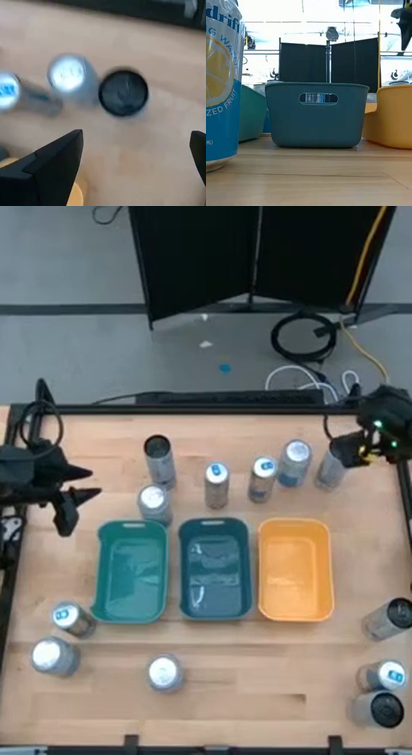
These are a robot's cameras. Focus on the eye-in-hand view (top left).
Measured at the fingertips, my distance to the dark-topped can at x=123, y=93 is 86 millimetres.
